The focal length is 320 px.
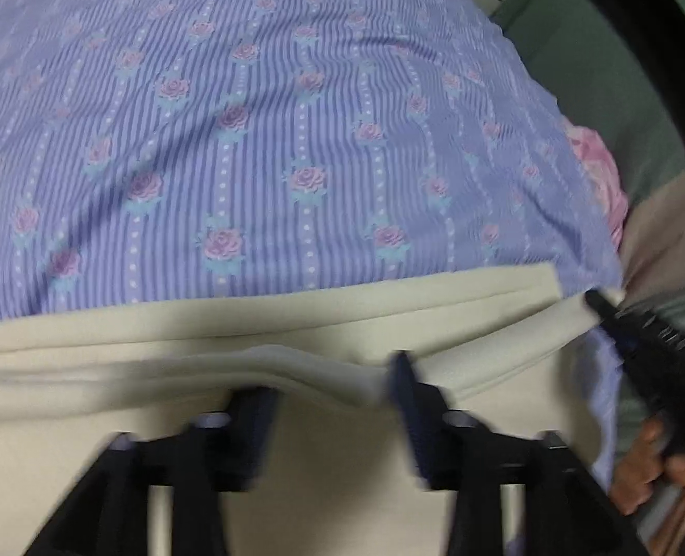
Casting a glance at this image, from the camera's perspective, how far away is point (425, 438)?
0.257 ft

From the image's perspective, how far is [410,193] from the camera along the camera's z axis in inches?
8.41

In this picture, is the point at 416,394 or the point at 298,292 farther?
the point at 298,292

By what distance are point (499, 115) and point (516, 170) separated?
72mm

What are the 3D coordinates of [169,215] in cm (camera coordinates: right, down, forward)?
(-9.3, -3.4, 15.2)

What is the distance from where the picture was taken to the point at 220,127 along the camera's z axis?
17.2 centimetres

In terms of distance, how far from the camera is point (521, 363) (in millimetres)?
155

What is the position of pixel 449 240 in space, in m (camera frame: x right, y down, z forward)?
(0.077, -0.027, 0.219)

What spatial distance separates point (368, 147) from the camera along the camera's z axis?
0.208m

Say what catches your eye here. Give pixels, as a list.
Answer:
- cream pants (79, 445)

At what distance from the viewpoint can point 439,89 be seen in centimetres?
25.6

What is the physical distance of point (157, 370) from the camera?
114 millimetres

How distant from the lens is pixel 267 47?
7.73 inches

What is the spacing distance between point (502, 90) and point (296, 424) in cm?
40.9

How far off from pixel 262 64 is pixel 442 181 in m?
0.163

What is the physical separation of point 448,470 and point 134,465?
0.270ft

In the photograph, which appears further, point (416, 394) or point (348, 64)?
point (348, 64)
